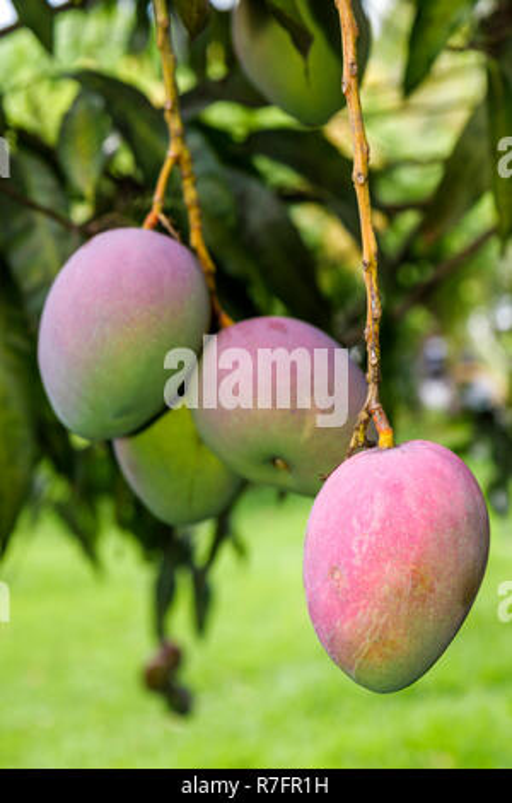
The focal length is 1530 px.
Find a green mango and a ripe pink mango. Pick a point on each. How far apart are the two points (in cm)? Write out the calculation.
Green mango: at (176, 470), depth ≈ 90.0 cm
Ripe pink mango: at (395, 561), depth ≈ 67.1 cm
Offset in the image plane ≈ 11.1 cm
Depth offset = 90.0 − 67.1 = 22.9 cm
Straight-line distance = √(offset in the image plane² + depth offset²) = √(11.1² + 22.9²) = 25.4 cm
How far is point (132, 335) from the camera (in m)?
0.812
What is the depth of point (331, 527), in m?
0.683
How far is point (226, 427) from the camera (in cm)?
82.6
